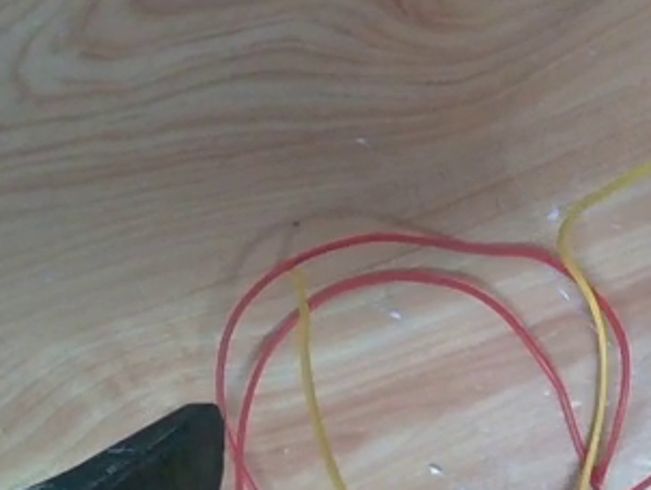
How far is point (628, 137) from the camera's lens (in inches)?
7.53

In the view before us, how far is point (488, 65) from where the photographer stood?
0.196 m

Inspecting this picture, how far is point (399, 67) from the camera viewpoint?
0.200m

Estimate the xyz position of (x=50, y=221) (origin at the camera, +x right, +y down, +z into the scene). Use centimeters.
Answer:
(-6.8, -0.5, 22.4)

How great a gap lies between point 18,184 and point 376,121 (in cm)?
9.2

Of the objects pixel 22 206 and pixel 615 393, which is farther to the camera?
pixel 22 206

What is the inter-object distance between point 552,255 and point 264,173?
0.073 meters

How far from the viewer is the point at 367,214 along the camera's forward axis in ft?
0.679

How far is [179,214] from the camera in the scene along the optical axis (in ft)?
0.711

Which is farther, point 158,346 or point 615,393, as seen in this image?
point 158,346

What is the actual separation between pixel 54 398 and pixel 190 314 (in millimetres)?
46

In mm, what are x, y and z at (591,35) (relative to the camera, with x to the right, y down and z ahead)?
(61, -48, 190)

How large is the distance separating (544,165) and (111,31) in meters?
0.107

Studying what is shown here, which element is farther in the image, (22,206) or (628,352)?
(22,206)

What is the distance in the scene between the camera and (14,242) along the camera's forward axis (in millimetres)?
227

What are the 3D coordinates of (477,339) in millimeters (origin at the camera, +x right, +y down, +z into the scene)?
(38, 24, 206)

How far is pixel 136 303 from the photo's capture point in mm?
223

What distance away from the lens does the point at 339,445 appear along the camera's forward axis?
0.218 meters

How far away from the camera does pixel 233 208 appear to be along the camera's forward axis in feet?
0.701

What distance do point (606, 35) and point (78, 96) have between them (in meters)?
0.126

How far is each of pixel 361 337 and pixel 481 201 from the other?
46 mm
